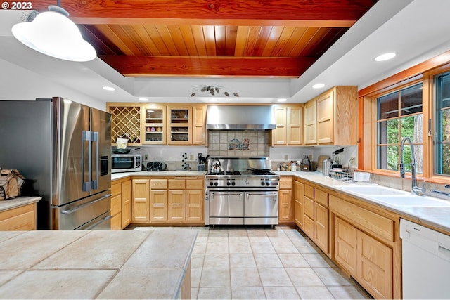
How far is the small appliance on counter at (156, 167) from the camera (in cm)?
363.9
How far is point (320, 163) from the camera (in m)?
3.525
